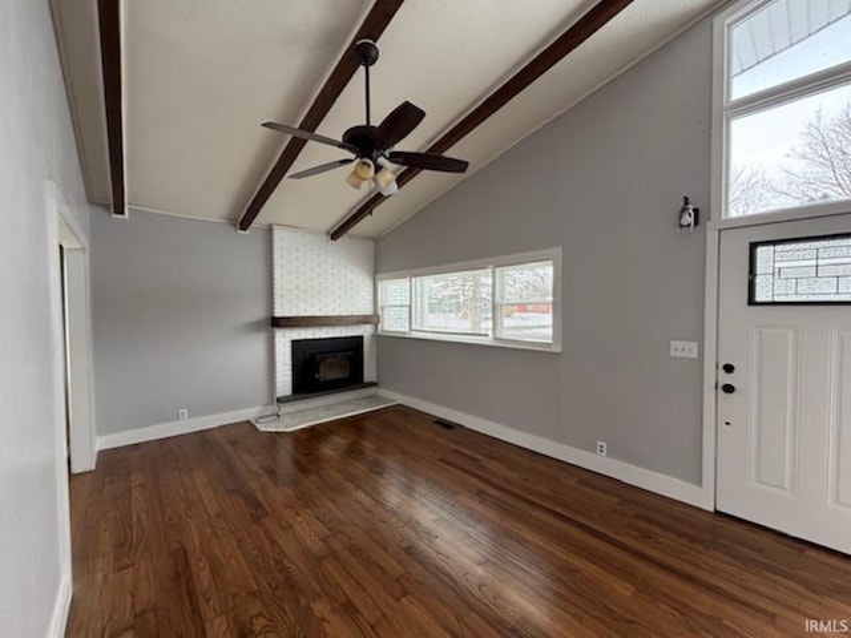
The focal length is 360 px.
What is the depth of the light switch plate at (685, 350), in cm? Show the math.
Edges: (669, 348), (698, 350)
True size ≈ 21.6 cm
Size in the image = √((698 − 669)² + (350 − 348)²) = 29 px
Distance from the camera = focal length × true size ÷ size in the image = 360 × 21.6 ÷ 29 = 268.1 cm
